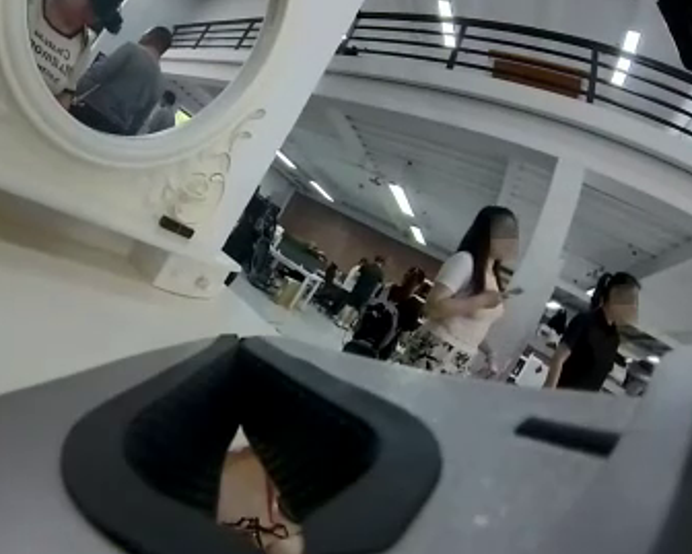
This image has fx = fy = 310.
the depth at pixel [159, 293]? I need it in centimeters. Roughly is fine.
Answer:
46 cm.
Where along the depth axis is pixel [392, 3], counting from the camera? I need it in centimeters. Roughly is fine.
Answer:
339 cm.
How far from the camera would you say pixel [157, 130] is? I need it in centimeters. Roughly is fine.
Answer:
42 cm.
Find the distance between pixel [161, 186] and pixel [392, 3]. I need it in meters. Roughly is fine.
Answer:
4.76 m.
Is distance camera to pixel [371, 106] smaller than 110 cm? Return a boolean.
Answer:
False
